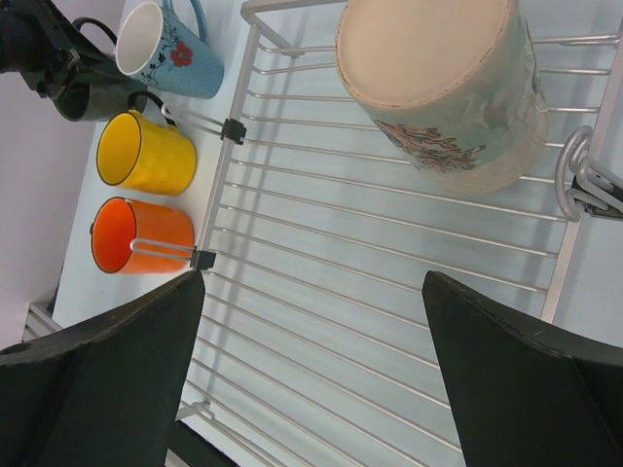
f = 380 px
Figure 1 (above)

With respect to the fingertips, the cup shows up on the left side of the frame.
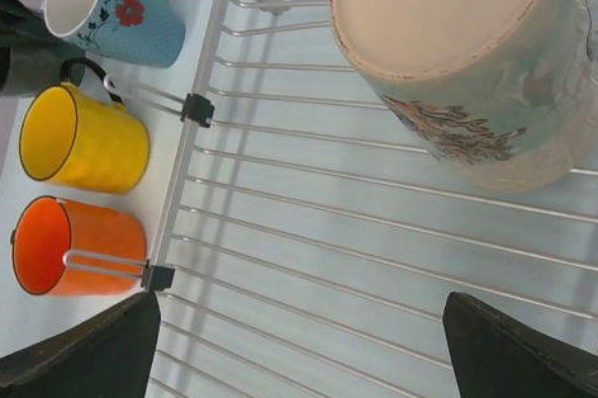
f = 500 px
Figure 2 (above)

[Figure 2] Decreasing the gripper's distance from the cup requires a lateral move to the left.
